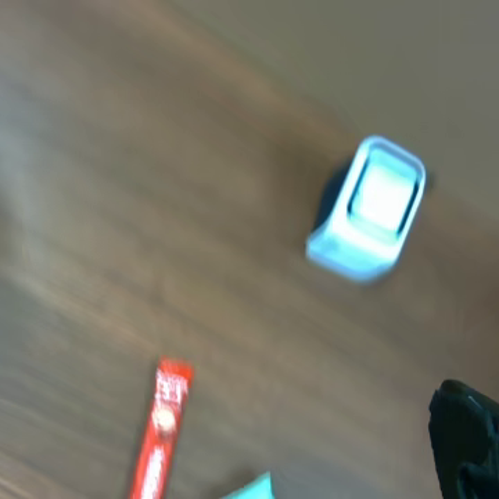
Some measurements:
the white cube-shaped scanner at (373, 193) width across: 11.1 cm
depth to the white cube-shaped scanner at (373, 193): 48.0 cm
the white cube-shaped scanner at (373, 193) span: 15.6 cm
